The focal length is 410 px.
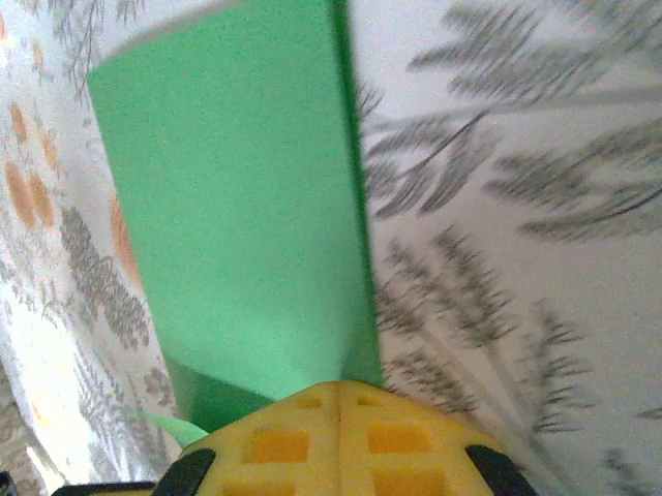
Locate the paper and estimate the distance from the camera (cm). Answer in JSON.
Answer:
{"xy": [239, 207], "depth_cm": 9.9}

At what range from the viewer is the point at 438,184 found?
0.065 m

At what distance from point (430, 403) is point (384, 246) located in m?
0.032

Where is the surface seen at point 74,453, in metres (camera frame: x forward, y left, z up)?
(0.359, 0.233, -0.185)

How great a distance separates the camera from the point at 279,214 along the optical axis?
0.295ft

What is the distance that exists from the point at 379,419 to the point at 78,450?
38.2 centimetres

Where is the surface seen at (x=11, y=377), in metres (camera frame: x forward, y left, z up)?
(0.511, 0.412, -0.167)

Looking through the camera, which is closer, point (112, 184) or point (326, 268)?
point (326, 268)

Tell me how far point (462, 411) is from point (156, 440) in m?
0.176

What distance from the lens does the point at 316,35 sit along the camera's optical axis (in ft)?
0.233

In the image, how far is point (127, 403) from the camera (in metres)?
0.210

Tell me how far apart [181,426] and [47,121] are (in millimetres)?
142

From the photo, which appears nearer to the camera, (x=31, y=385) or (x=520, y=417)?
(x=520, y=417)

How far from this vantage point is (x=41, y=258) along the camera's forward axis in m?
0.242

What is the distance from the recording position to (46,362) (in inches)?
12.91

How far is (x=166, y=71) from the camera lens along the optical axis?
4.07 inches

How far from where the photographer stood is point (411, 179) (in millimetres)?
68

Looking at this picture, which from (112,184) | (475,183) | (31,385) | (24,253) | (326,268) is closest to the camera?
(475,183)
